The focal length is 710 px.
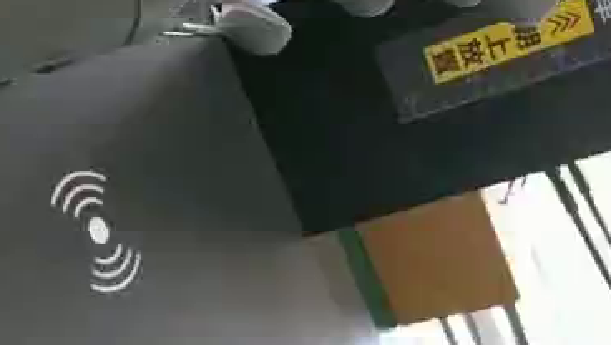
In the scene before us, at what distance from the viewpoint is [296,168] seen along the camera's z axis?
46.0 cm

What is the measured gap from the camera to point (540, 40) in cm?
37.4

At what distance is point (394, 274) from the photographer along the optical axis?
0.61 metres

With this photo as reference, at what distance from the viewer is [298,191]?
18.31 inches

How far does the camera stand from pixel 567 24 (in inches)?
14.37

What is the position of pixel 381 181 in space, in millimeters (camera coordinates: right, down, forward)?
(48, 6, 439)

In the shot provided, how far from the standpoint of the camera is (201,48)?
436 millimetres

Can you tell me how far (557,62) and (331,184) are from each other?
0.520 ft

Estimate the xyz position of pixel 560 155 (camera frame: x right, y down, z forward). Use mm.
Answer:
(143, -10, 387)

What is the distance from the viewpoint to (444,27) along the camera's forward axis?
394mm

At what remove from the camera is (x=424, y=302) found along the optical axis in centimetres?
61.5

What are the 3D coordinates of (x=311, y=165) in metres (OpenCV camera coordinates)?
(0.005, -0.005, 0.455)

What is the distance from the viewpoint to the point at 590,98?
14.60 inches
